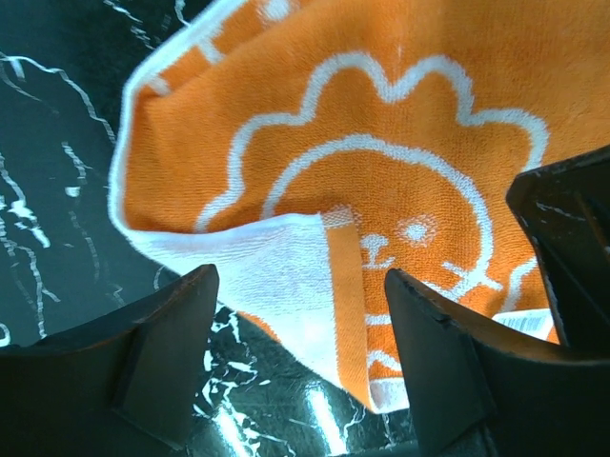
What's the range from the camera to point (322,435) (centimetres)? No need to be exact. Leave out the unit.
22
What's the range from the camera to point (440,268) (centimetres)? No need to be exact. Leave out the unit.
17
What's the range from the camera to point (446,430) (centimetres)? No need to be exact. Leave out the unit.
9
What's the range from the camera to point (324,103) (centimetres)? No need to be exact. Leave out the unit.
15
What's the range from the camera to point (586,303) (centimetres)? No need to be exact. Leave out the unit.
10
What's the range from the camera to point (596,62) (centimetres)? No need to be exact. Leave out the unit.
14
